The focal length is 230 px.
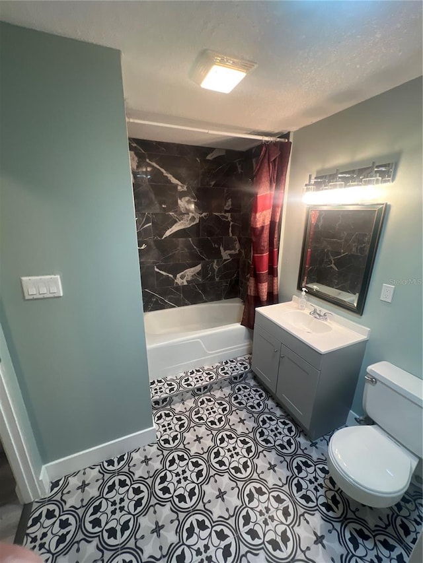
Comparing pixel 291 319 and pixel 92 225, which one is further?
pixel 291 319

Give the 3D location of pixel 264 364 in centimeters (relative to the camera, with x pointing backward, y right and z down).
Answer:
(-206, 48, 75)

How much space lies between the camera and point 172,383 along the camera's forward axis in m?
2.12

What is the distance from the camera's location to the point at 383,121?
4.64ft

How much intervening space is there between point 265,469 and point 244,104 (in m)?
2.48

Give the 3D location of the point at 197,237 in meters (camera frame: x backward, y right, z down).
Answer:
(-2.93, -0.18, -0.56)

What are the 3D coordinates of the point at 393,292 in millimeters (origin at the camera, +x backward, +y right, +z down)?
(-1454, 1158, 67)

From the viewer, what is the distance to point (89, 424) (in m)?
1.46

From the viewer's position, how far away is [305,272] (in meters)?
2.11

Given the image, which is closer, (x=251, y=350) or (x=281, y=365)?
(x=281, y=365)

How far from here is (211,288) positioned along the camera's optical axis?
10.5 feet

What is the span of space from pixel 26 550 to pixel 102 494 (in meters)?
0.59

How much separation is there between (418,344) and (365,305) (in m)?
0.36

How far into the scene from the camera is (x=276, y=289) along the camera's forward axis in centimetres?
240

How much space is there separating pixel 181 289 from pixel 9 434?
2078mm

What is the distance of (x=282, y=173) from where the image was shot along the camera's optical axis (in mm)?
2127

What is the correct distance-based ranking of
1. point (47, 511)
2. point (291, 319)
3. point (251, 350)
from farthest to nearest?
1. point (251, 350)
2. point (291, 319)
3. point (47, 511)

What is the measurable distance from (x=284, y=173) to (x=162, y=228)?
57.2 inches

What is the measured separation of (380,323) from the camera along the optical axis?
154 cm

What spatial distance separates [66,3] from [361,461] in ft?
7.81

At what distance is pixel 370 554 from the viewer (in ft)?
3.71

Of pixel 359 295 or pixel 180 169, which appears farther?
pixel 180 169

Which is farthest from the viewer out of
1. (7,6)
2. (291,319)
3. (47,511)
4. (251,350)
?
(251,350)
